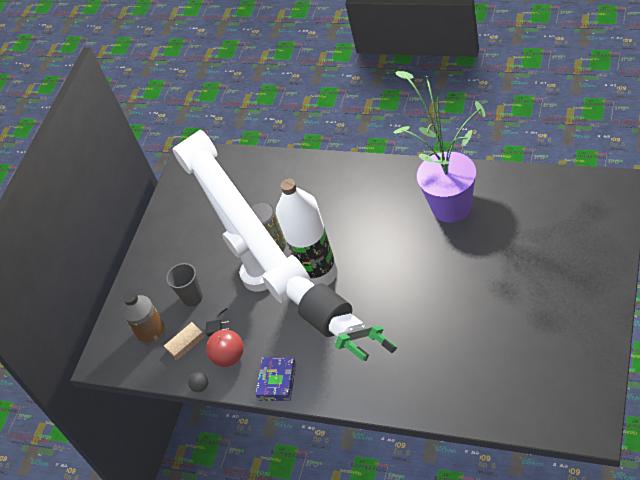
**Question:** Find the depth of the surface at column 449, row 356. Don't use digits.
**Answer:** Two hundred eleven centimetres.

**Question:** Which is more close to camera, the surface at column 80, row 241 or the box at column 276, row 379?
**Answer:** The box at column 276, row 379.

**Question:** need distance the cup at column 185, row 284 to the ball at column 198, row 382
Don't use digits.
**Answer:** Twenty-seven centimetres.

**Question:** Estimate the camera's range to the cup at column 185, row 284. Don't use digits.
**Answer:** Two hundred thirty-three centimetres.

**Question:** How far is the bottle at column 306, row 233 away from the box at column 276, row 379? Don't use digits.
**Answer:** Thirty-one centimetres.

